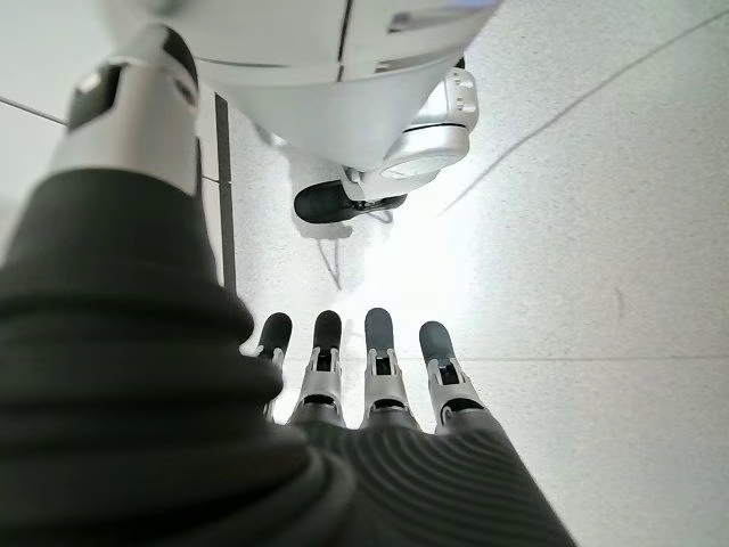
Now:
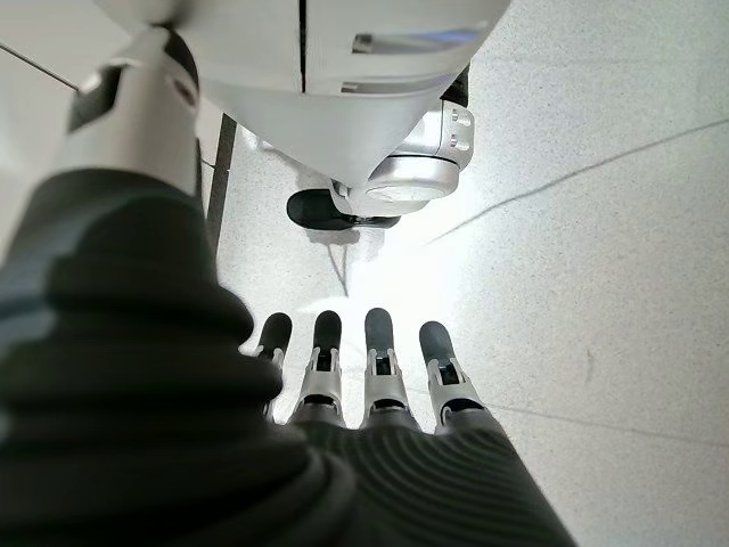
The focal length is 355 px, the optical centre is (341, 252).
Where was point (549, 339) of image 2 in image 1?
[576, 284]
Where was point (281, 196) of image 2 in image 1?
[287, 197]
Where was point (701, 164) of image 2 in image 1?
[696, 83]
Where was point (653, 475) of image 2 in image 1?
[700, 397]
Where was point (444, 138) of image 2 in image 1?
[450, 103]
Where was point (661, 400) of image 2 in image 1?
[696, 323]
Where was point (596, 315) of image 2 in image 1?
[618, 252]
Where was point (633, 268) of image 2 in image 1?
[647, 199]
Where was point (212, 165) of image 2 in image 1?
[216, 180]
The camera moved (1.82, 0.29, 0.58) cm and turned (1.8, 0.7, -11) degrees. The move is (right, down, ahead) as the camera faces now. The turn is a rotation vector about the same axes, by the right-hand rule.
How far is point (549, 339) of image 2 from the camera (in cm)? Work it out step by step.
Same point in image 1: (576, 284)
Lens distortion: too large to triangulate
Estimated depth ≈ 55.9 cm
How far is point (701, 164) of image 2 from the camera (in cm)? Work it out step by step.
Same point in image 1: (696, 83)
Lens distortion: too large to triangulate
Estimated depth ≈ 55.3 cm
